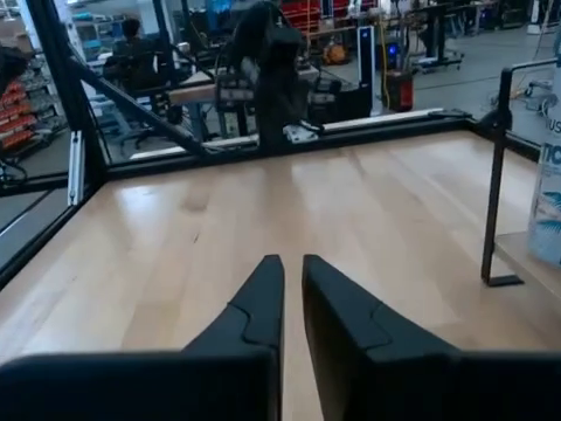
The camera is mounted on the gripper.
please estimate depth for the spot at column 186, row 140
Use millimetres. 699
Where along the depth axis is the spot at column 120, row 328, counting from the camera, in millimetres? 327
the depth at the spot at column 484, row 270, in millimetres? 337
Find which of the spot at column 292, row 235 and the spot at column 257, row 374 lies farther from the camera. spot at column 292, row 235
